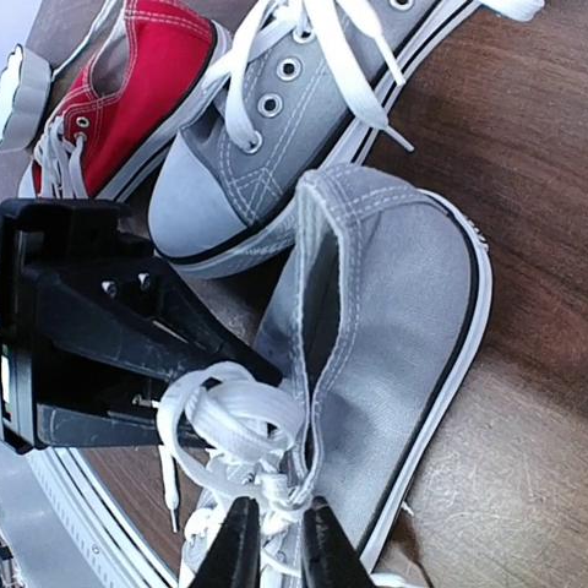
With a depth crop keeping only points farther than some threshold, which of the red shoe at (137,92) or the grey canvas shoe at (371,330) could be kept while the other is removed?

the red shoe

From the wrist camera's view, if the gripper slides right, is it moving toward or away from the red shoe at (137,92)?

away from

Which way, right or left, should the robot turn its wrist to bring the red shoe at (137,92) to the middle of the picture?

left

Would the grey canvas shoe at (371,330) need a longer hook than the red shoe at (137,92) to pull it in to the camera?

no

